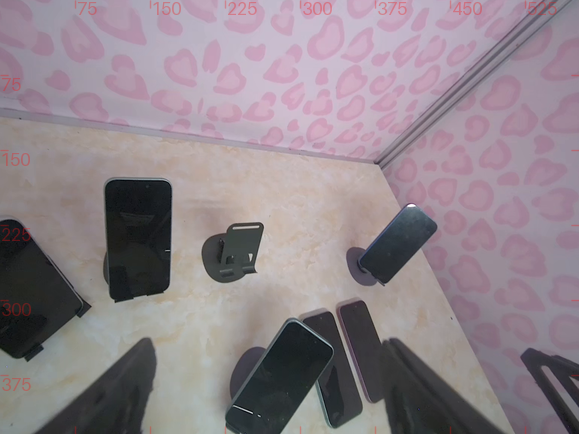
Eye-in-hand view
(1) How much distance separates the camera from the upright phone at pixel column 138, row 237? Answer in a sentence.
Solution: Its depth is about 30.5 centimeters.
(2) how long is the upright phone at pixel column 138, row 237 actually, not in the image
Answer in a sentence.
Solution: I'd guess 14.4 centimeters.
